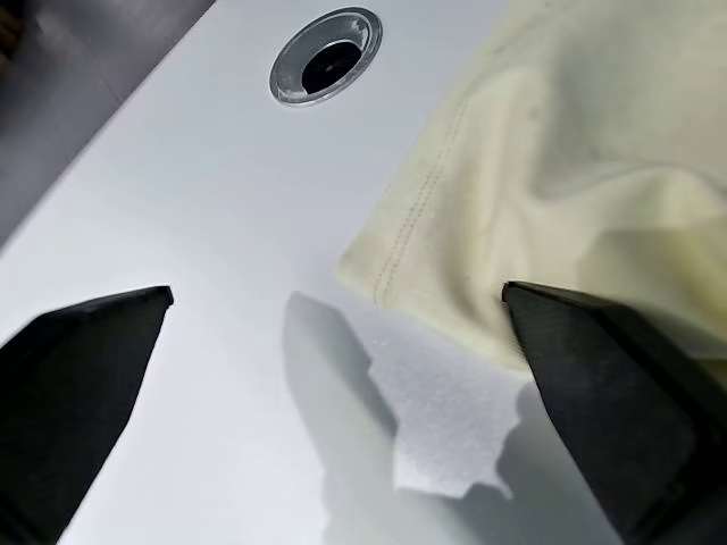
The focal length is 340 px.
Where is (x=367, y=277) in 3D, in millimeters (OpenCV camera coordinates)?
(2, -4, 123)

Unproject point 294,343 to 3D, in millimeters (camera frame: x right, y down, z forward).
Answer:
(-26, 21, 130)

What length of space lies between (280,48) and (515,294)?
0.219 m

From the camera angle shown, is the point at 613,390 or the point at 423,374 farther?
the point at 423,374

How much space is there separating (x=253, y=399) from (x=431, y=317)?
0.073m

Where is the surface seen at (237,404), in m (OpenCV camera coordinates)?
(-0.047, 0.044, 0.130)

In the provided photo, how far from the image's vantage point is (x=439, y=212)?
118 millimetres

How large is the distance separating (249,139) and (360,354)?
0.476ft

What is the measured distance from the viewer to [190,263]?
0.172 m

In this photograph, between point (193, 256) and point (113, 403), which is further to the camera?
point (193, 256)

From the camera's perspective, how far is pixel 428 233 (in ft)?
0.382

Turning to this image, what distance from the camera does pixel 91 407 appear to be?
7.0 centimetres

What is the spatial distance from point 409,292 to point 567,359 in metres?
0.051

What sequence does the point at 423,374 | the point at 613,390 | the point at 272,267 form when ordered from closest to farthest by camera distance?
the point at 613,390 → the point at 423,374 → the point at 272,267

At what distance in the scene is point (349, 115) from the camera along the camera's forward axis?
16.6 centimetres

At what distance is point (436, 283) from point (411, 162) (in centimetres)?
5.0

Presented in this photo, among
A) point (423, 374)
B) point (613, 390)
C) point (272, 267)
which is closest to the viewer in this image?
point (613, 390)

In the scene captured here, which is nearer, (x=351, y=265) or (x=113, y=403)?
(x=113, y=403)

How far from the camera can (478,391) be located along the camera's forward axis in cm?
9.9

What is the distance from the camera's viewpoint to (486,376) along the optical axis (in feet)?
0.326

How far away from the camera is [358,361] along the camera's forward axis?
117 mm

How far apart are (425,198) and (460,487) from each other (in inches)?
3.59

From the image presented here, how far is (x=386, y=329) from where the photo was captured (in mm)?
116
